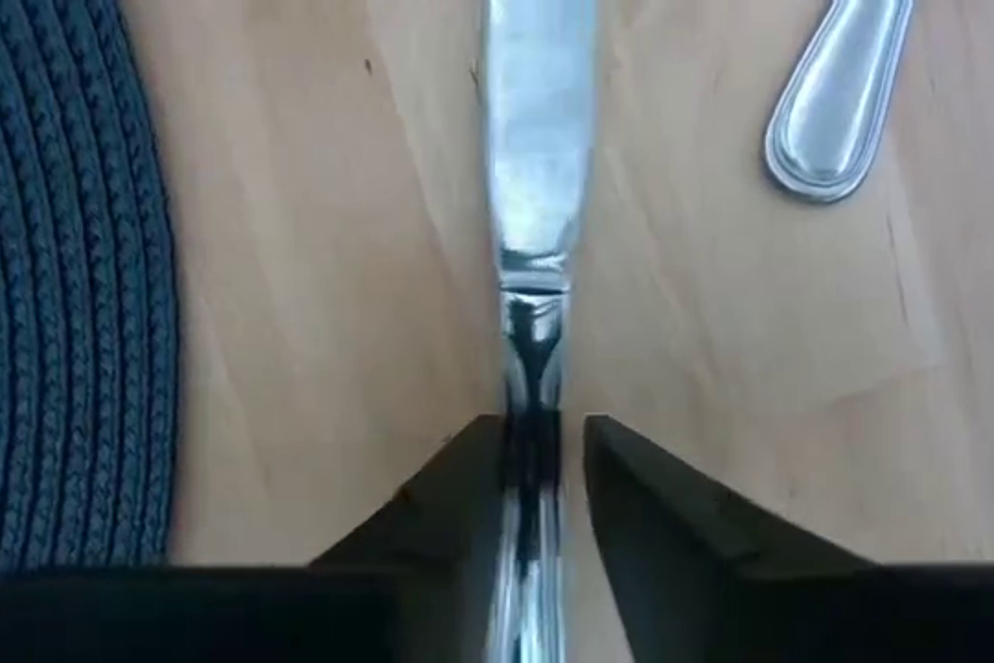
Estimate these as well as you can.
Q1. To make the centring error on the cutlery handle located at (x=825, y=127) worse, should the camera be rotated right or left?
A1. Left.

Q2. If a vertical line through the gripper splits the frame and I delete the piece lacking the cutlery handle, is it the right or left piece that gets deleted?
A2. Left.

